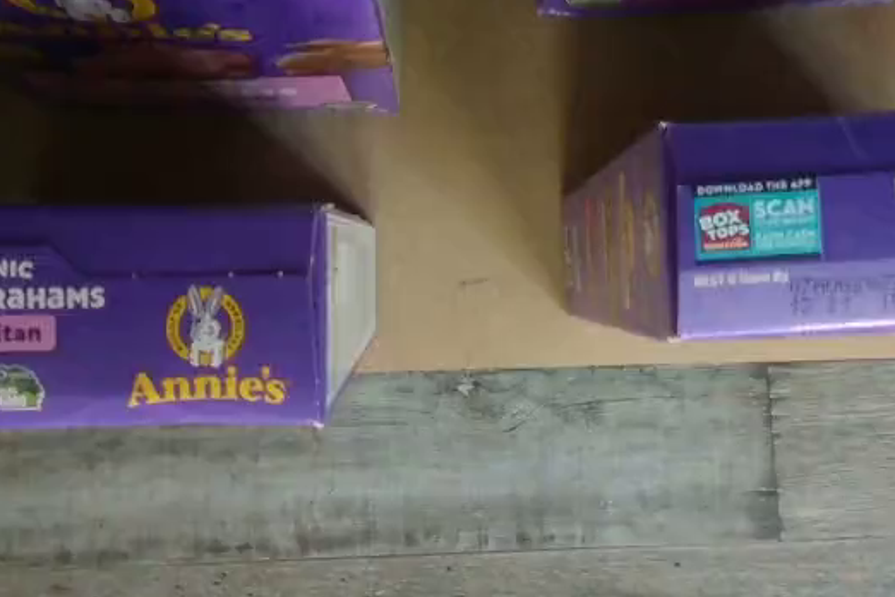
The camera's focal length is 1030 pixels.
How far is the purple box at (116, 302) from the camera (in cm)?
20.7
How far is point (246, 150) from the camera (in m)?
0.41
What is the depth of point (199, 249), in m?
0.21
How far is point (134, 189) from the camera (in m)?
0.41
